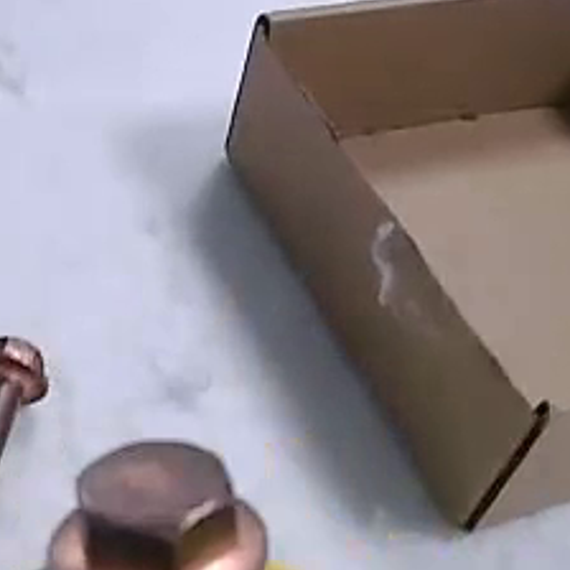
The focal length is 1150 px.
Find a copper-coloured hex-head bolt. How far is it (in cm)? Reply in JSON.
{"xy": [159, 543], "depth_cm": 11.2}
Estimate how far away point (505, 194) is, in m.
0.374
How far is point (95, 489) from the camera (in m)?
0.115
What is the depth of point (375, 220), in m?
0.292
